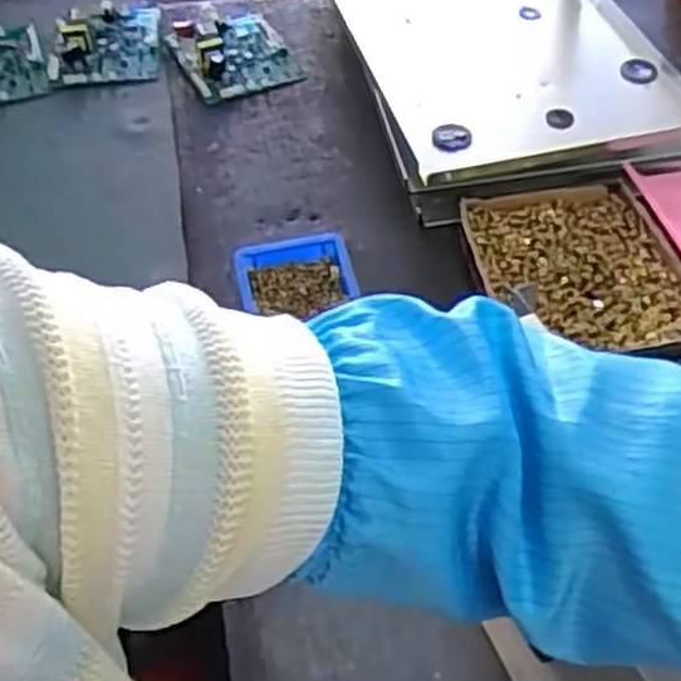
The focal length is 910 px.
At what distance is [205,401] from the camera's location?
25.7cm

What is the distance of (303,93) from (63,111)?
30.2 cm

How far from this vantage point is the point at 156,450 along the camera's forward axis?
0.248 m

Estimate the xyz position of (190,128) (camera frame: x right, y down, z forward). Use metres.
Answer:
(-0.178, -0.252, 1.076)

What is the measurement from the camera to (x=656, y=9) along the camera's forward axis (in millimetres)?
1177

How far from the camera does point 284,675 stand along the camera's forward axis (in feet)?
2.110

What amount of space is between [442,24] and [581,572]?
931 mm

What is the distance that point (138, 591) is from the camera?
10.45 inches

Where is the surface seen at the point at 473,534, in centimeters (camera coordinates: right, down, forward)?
(4.7, 6.8, 31.9)

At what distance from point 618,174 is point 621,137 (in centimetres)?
4.2

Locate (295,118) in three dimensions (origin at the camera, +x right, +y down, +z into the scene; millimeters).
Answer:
(-53, -264, 1068)

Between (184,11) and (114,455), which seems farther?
(184,11)

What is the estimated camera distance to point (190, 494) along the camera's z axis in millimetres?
254

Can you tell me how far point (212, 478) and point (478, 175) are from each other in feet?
2.165

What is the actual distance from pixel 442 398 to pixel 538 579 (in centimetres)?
7.4

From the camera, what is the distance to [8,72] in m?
1.186

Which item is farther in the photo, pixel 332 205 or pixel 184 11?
pixel 184 11

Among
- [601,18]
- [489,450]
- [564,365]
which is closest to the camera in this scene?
[489,450]

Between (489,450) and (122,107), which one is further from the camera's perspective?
(122,107)

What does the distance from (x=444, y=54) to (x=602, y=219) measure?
36.1cm

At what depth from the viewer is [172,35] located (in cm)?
118.5

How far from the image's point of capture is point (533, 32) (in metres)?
1.022

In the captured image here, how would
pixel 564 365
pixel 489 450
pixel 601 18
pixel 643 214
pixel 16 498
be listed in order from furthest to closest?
pixel 601 18
pixel 643 214
pixel 564 365
pixel 489 450
pixel 16 498
